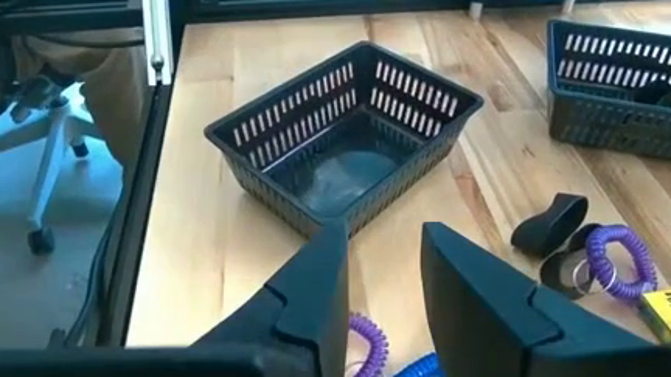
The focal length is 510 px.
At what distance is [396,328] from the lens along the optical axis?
0.930 feet

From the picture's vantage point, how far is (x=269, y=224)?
33.6cm

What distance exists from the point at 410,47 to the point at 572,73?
0.493 ft

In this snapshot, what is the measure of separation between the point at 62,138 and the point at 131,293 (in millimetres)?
1291

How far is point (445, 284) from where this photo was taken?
0.288ft

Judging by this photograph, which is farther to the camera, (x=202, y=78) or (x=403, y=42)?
(x=403, y=42)

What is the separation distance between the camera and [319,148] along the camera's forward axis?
381mm

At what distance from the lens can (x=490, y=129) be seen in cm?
40.1

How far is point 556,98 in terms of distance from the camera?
0.35 metres

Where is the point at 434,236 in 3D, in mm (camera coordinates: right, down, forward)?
(19, 9, 97)

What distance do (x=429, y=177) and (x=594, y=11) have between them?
0.34m

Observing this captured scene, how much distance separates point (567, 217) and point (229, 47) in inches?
13.41

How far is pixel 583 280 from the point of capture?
0.934ft

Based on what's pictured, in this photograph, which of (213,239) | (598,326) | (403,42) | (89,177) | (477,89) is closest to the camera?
(598,326)

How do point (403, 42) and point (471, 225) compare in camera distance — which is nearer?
point (471, 225)

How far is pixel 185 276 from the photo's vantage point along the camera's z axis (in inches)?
12.09

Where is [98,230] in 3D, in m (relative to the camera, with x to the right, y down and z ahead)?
(-0.634, 0.111, 1.369)

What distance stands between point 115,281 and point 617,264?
30.6 centimetres

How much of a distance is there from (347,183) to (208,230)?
100 millimetres

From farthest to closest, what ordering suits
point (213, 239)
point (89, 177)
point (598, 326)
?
1. point (89, 177)
2. point (213, 239)
3. point (598, 326)

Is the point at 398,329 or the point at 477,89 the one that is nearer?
the point at 398,329

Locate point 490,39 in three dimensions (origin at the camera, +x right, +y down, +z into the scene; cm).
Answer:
(15.7, -15.1, 49.8)

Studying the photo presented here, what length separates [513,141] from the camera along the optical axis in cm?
39.0
